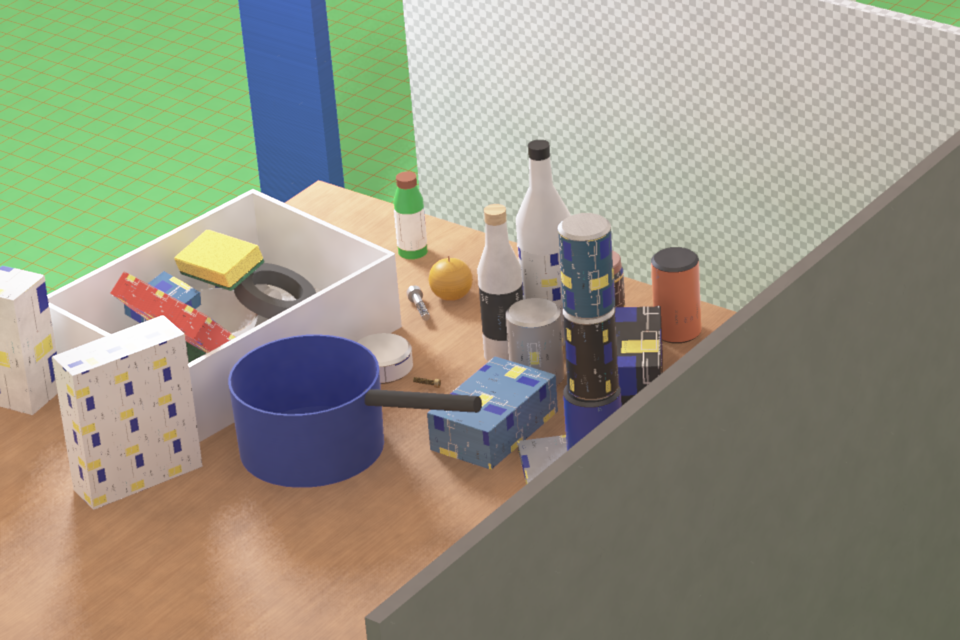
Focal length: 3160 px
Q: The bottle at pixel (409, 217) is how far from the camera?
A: Around 4.61 m.
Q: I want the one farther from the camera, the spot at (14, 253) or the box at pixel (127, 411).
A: The spot at (14, 253).
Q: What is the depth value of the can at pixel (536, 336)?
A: Around 4.26 m.
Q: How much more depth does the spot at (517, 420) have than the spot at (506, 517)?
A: Around 0.79 m.
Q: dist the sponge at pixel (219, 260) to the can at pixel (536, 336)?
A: Around 0.49 m.
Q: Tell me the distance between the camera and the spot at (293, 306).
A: Around 4.32 m.
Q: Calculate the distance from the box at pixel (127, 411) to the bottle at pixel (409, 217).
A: Around 0.67 m.
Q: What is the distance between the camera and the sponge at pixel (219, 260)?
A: Around 4.44 m.
